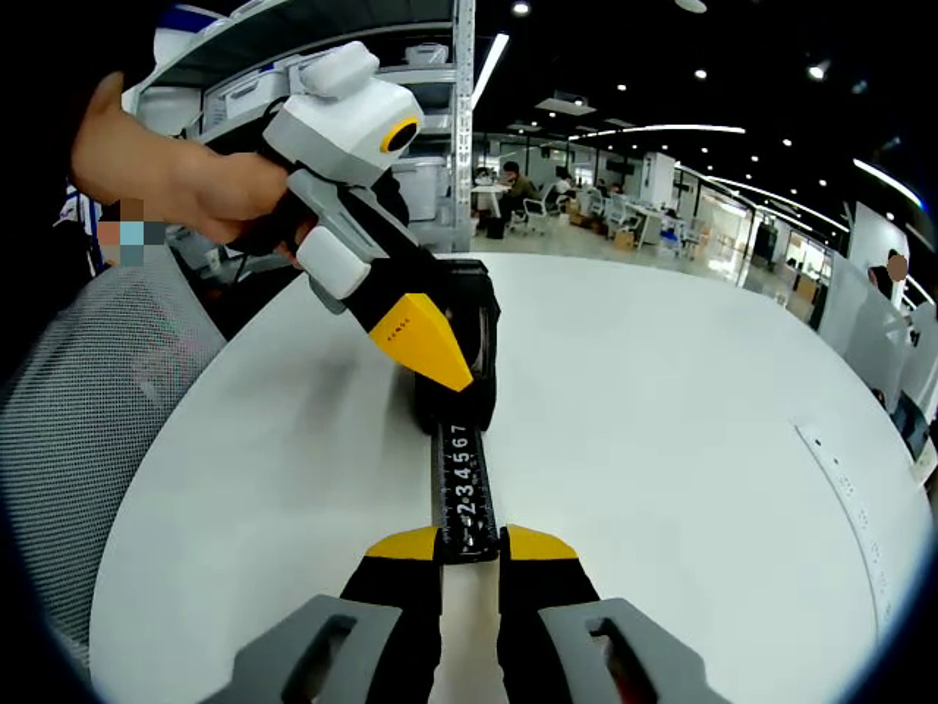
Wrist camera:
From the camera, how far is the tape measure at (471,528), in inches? Approx. 4.5 inches
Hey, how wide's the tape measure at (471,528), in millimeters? Approx. 21 millimeters
